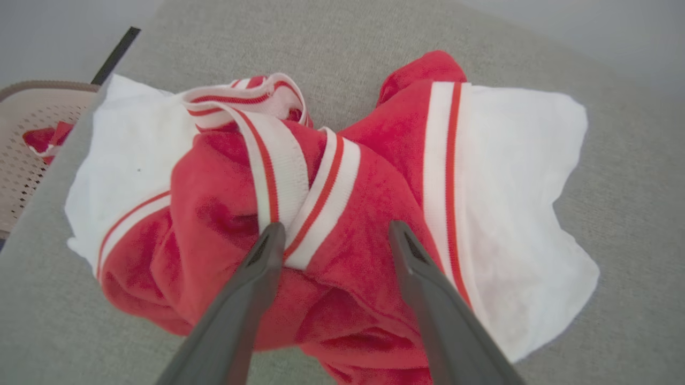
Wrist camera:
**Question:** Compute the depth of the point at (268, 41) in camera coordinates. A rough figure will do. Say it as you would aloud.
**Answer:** twenty-four centimetres

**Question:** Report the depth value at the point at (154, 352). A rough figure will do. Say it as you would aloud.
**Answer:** sixteen centimetres

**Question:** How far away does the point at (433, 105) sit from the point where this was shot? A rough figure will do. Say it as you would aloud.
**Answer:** fifteen centimetres

